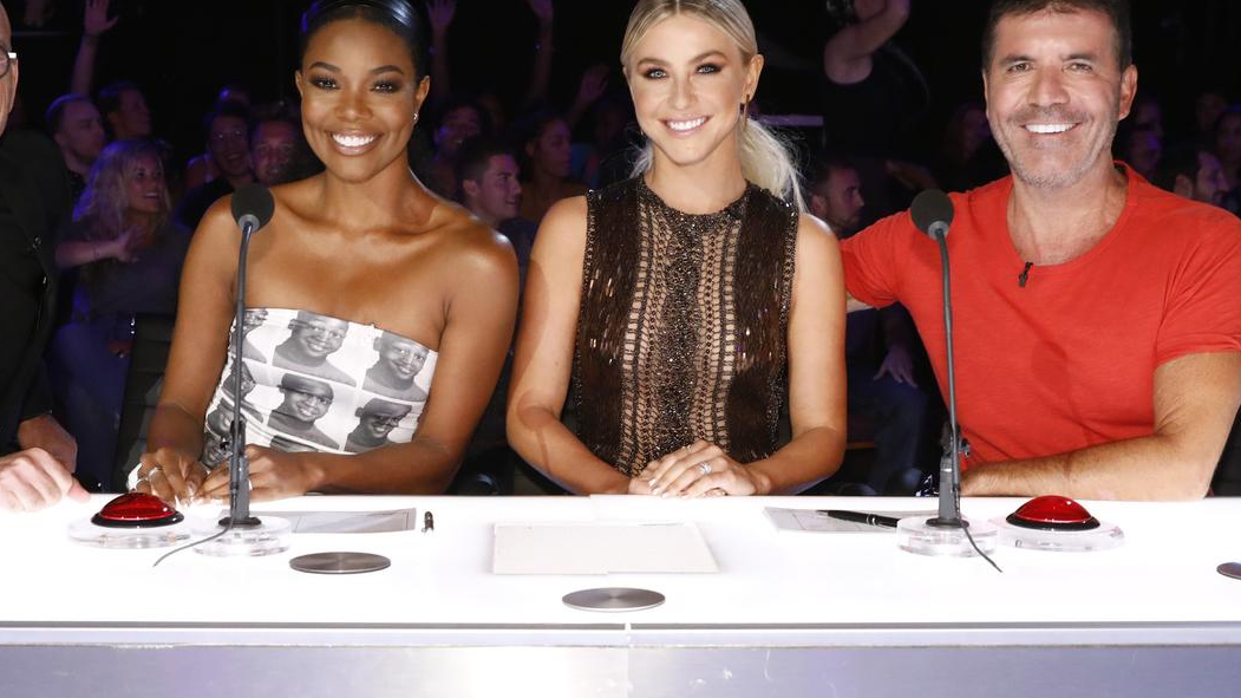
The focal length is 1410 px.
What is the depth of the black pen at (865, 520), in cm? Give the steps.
Opposite edges: (822, 512), (897, 523)
Real span parallel to the image plane ≈ 11.3 cm
Span in pixels = √((897 - 822)² + (523 - 512)²) = 76 px
Distance from the camera = focal length × real span / span in pixels = 1410 × 11.3 / 76 = 209.6 cm
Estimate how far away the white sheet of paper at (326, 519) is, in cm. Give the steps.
Opposite edges: (258, 514), (416, 510)
Real span parallel to the image plane ≈ 23.1 cm
Span in pixels = √((416 - 258)² + (514 - 510)²) = 158 px
Distance from the camera = focal length × real span / span in pixels = 1410 × 23.1 / 158 = 206.1 cm
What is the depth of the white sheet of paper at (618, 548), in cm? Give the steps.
Opposite edges: (491, 548), (710, 548)
Real span parallel to the image plane ≈ 29.4 cm
Span in pixels = 710 - 491 = 219 px
Distance from the camera = focal length × real span / span in pixels = 1410 × 29.4 / 219 = 189.3 cm
